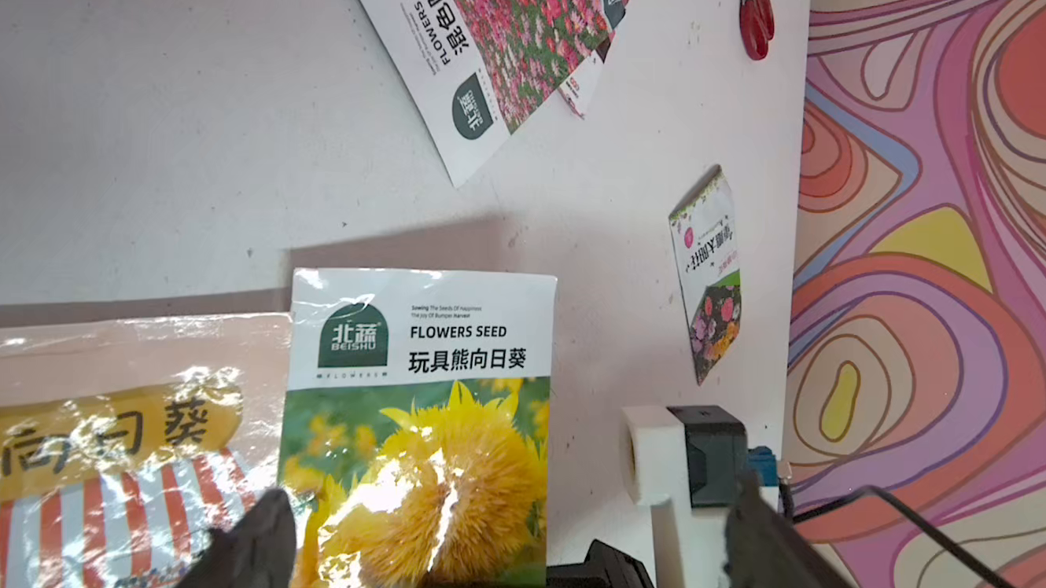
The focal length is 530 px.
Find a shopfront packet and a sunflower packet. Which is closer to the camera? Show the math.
Shopfront packet: pixel (16, 457), depth ≈ 13.7 cm
Sunflower packet: pixel (425, 393), depth ≈ 21.5 cm
Depths: 13.7 < 21.5
Closer to the camera: shopfront packet
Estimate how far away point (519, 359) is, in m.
0.229
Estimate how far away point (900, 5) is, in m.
0.654
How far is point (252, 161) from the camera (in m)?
0.178
